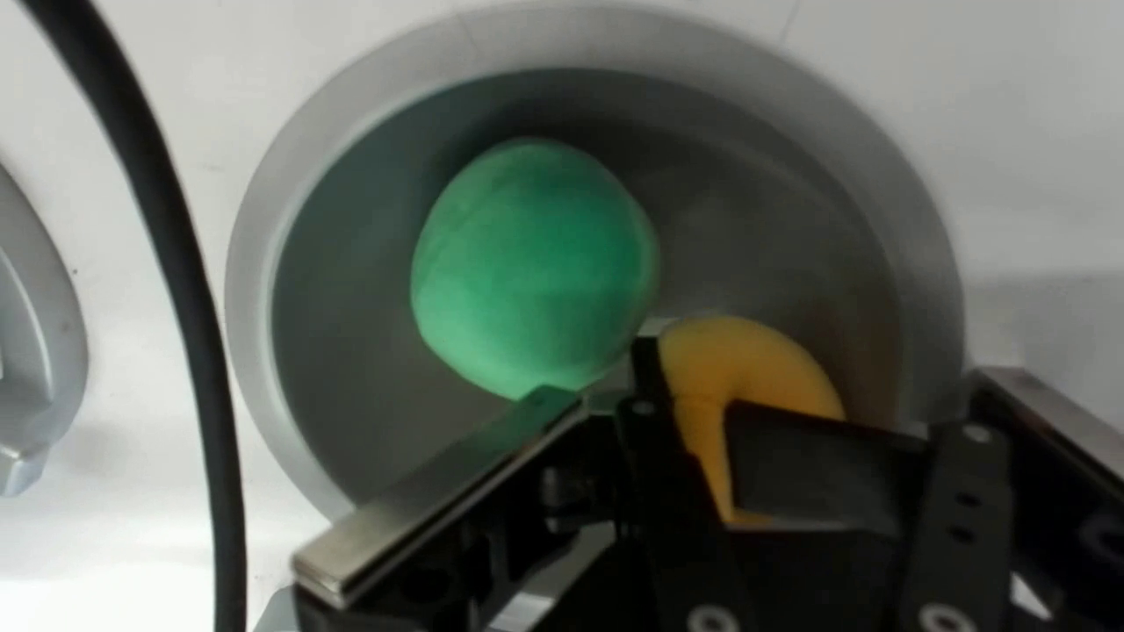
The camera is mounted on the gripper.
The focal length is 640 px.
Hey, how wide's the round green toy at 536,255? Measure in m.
About 0.049 m.
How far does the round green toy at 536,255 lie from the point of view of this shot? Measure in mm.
Approximately 121 mm.
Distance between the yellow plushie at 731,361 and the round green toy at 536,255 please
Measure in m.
0.045 m or so.
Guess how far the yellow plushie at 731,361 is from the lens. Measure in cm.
About 13.0 cm from the camera.
